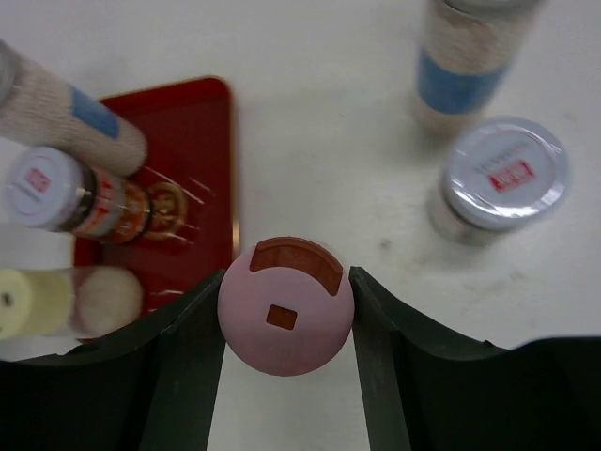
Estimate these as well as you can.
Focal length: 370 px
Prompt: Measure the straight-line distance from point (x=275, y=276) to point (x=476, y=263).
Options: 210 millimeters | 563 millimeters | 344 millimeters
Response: 210 millimeters

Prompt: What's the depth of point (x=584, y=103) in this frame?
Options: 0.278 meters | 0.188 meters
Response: 0.278 meters

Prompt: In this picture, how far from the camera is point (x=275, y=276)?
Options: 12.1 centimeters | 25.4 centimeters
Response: 12.1 centimeters

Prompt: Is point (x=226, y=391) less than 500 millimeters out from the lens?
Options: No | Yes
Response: Yes

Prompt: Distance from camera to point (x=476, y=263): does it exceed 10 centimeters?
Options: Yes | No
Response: Yes

